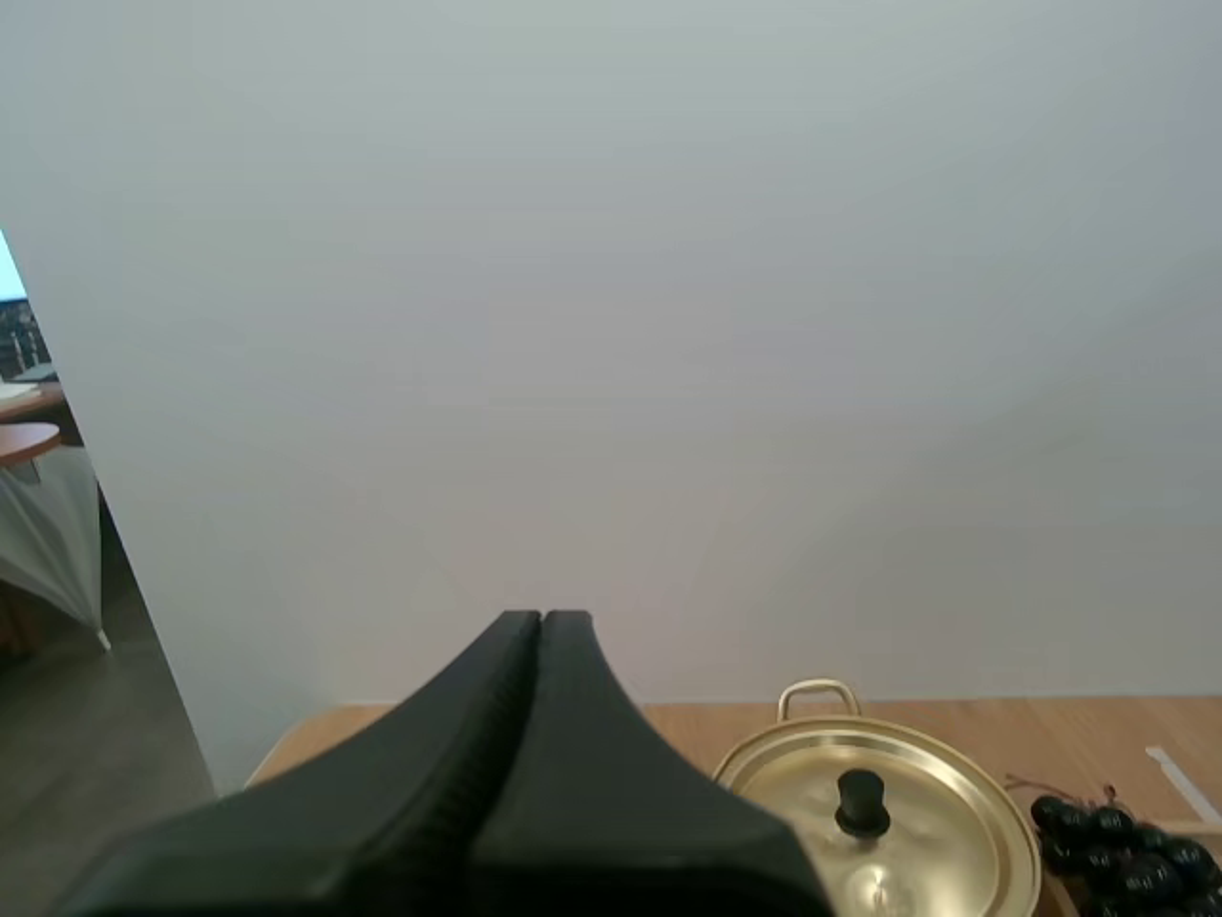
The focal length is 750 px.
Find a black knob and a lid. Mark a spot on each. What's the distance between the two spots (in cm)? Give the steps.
Black knob: at (863, 816), depth ~ 37.5 cm
Lid: at (905, 830), depth ~ 38.0 cm
Offset across the image ~ 2.6 cm
Depth offset = 38.0 - 37.5 = 0.5 cm
Straight-line distance = sqrt(offset across the image**2 + depth offset**2) = sqrt(2.6**2 + 0.5**2) = 2.6 cm
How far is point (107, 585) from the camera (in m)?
2.335
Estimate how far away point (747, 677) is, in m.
0.598
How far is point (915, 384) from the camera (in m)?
0.506
